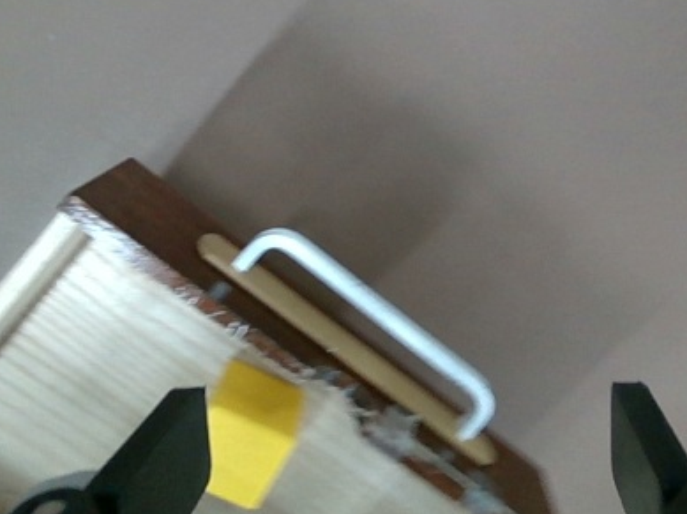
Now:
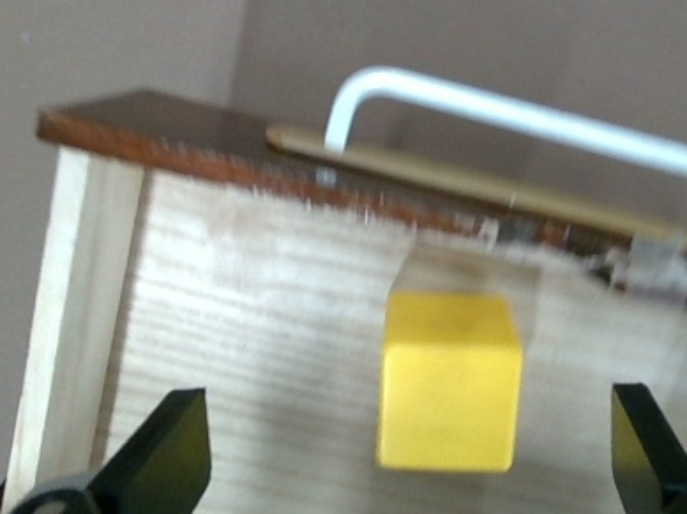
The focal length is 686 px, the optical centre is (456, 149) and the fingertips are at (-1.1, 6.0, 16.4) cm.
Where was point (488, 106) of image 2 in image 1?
[344, 284]
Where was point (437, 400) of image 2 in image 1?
[228, 450]
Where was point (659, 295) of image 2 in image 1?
[385, 448]
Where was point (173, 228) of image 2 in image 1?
[105, 257]
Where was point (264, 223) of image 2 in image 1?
[168, 280]
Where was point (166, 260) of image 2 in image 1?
[89, 274]
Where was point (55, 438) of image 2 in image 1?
out of view
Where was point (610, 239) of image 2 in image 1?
[378, 401]
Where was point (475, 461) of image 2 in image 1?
[235, 497]
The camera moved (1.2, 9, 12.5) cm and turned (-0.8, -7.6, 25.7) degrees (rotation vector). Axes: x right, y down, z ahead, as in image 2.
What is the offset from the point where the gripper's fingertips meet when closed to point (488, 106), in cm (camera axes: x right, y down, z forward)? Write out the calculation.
Match in image 1: (344, 284)
Lens distortion: small
Corrected for the turn = (344, 284) rotated by (0.8, 7.6, -25.7) degrees = (500, 288)
Shift in y = 288 - 106 = 182 px
Pixels from centre = 288 - 149 = 139 px
Depth = (focal length · move down - pixels from centre · move ahead) / shift = (686 · 9 - 139 · 12.5) / 182 = (6174 - 1737.5) / 182 = 4436.5 / 182 = 24.4 cm
Right of the camera = (x - centre x) · depth / focal length = (488 - 456) · 24.4 / 686 = 1.1 cm
Down from the camera = (y - centre y) · depth / focal length = (106 - 149) · 24.4 / 686 = -1.5 cm
Offset = (right, down, depth) - fingertips = (1.1, -1.5, 24.4) - (-1.1, 6.0, 16.4) = (2.2, -7.5, 8.0) cm
Between the fingers? no
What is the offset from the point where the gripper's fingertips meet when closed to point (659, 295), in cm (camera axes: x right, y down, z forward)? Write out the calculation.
Match in image 1: (385, 448)
Lens distortion: small
Corrected for the turn = (385, 448) rotated by (0.8, 7.6, -25.7) degrees = (608, 420)
Shift in y = 420 - 295 = 125 px
Pixels from centre = 420 - 149 = 271 px
Depth = (focal length · move down - pixels from centre · move ahead) / shift = (686 · 9 - 271 · 12.5) / 125 = (6174 - 3387.5) / 125 = 2786.5 / 125 = 22.3 cm
Right of the camera = (x - centre x) · depth / focal length = (659 - 456) · 22.3 / 686 = 6.6 cm
Down from the camera = (y - centre y) · depth / focal length = (295 - 149) · 22.3 / 686 = 4.7 cm
Offset = (right, down, depth) - fingertips = (6.6, 4.7, 22.3) - (-1.1, 6.0, 16.4) = (7.7, -1.3, 5.9) cm
Between the fingers? no
